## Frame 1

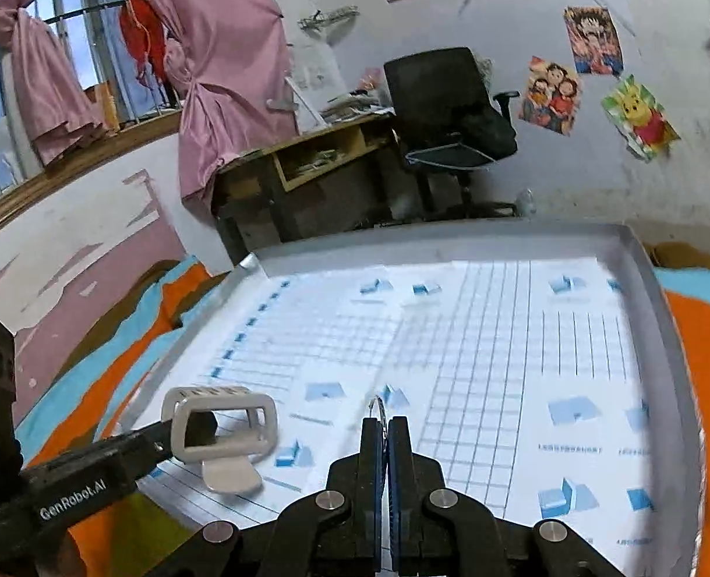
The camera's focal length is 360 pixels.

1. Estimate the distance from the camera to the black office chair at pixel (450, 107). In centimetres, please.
145.8 centimeters
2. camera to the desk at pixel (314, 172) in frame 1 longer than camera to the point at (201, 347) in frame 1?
yes
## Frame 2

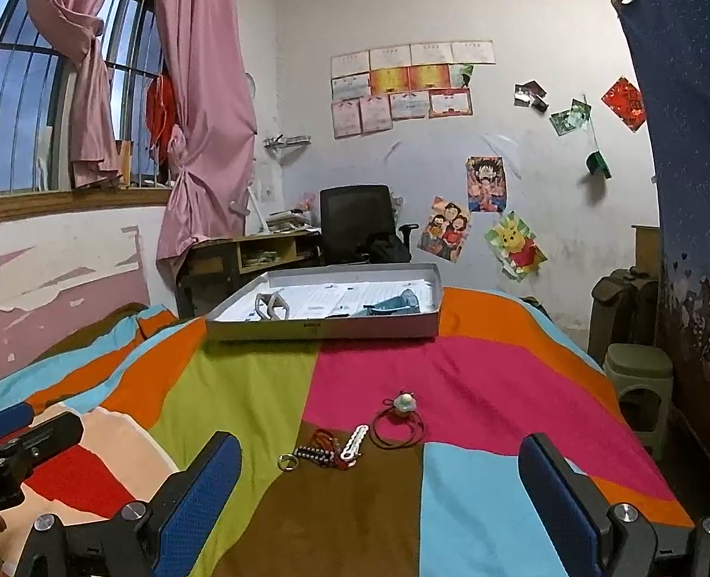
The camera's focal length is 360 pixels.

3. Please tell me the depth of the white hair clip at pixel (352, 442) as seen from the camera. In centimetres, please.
33.9 centimeters
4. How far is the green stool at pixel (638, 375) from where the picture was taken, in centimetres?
77.0 centimeters
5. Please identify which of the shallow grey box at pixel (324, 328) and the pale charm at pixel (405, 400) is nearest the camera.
the pale charm
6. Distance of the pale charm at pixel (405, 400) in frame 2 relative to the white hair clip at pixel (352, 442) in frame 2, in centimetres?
7.2 centimeters
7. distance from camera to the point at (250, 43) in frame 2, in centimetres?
205.3 centimeters
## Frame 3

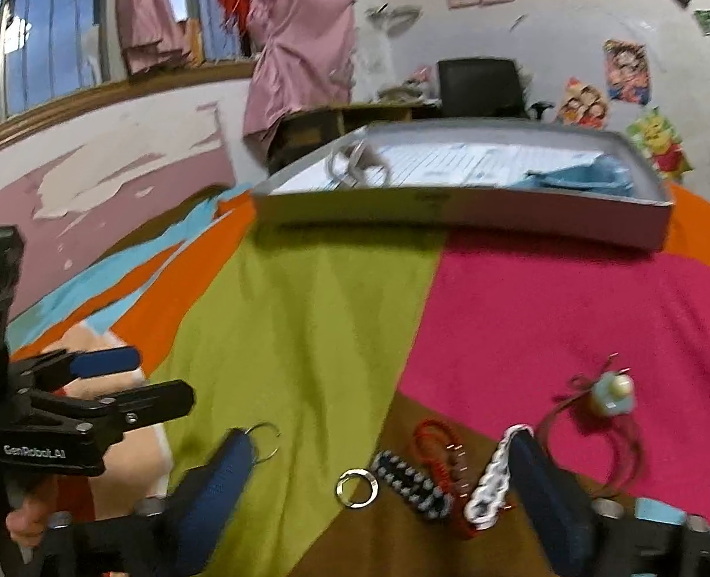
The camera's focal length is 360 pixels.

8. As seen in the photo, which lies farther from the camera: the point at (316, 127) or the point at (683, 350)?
the point at (316, 127)
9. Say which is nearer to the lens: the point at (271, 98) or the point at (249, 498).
the point at (249, 498)
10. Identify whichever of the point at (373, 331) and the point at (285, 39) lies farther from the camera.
the point at (285, 39)
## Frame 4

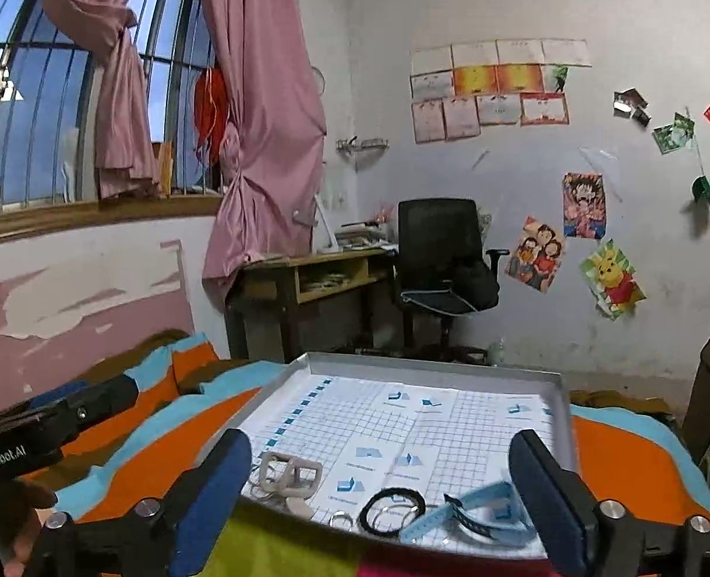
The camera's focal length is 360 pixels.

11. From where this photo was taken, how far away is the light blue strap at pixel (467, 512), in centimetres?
23.3 centimeters
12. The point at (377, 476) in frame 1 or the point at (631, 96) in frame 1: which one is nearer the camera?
the point at (377, 476) in frame 1
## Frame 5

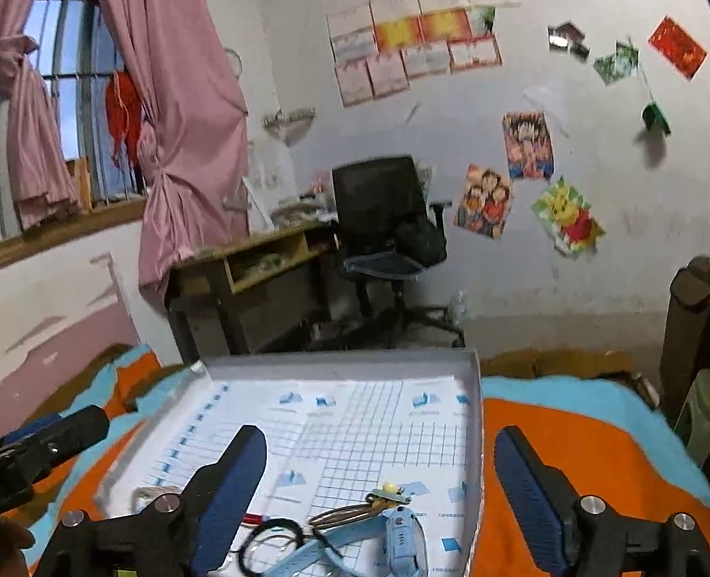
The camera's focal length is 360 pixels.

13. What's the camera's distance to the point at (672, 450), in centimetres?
24.4 centimeters
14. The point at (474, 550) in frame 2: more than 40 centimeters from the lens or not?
no
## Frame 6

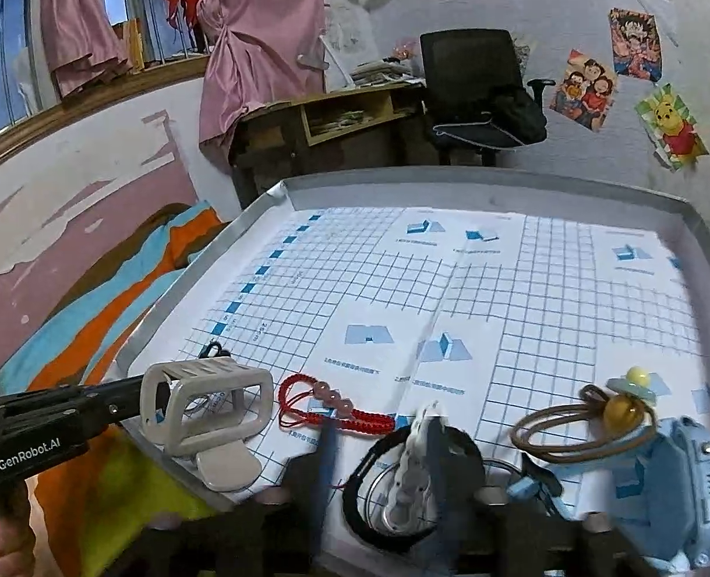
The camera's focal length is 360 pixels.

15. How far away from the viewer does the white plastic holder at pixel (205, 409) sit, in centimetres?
15.2 centimeters
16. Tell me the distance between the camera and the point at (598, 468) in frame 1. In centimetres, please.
11.5 centimeters
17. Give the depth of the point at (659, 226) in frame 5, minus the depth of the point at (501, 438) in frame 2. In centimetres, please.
109.4 centimeters
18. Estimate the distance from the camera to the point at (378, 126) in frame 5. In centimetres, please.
191.4 centimeters
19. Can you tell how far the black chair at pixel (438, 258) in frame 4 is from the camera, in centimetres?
182.4 centimeters
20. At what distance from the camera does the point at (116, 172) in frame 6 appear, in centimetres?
85.6 centimeters
